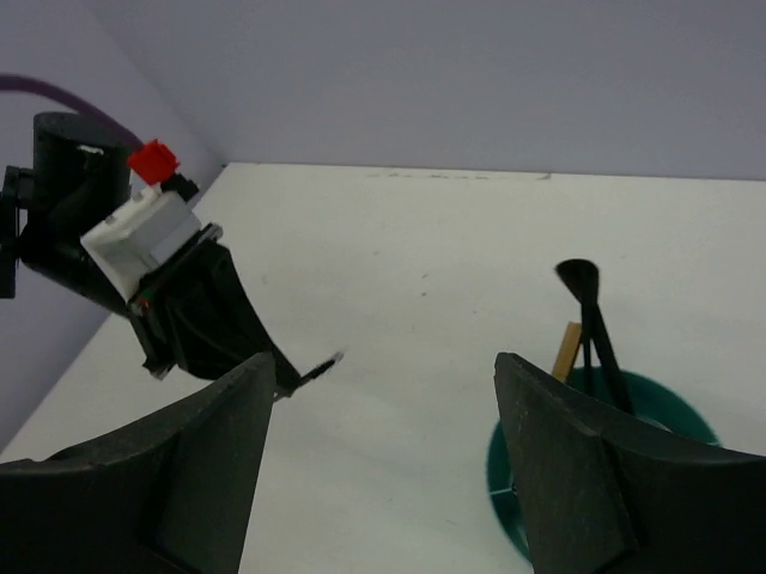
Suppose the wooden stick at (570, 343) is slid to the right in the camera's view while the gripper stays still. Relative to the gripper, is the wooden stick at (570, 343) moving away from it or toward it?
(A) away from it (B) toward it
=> (A)
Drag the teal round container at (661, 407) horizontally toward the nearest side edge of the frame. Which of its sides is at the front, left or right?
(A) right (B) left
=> (A)
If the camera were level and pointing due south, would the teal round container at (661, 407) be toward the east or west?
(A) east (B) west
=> (B)
